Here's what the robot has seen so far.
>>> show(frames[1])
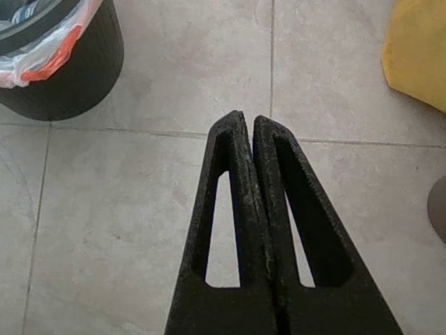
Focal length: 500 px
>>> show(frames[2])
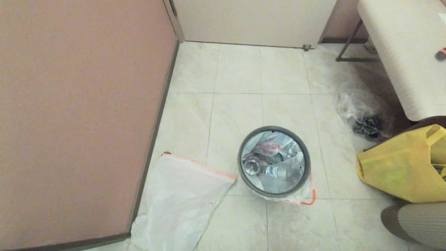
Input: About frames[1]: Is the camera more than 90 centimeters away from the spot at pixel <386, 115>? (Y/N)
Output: N
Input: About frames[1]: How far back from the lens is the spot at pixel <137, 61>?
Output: 70.8 centimeters
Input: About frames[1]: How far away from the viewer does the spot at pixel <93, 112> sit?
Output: 69.2 centimeters
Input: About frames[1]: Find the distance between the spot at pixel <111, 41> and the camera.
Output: 60.9 centimeters
